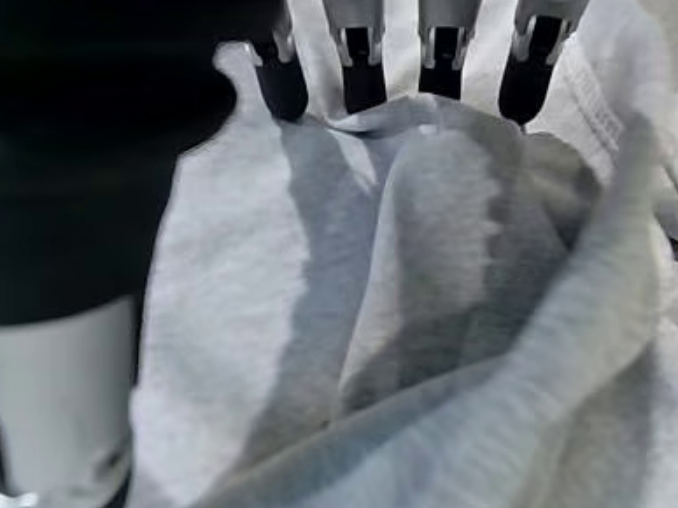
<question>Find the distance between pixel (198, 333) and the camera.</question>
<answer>14.6 centimeters</answer>
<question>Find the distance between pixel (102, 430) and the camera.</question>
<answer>7.1 centimeters</answer>
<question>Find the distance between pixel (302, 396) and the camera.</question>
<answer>13.2 centimeters</answer>
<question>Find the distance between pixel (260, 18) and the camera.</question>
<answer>6.2 centimeters</answer>
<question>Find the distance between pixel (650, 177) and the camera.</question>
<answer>12.9 centimeters</answer>
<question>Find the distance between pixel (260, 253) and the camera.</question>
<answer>15.6 centimeters</answer>
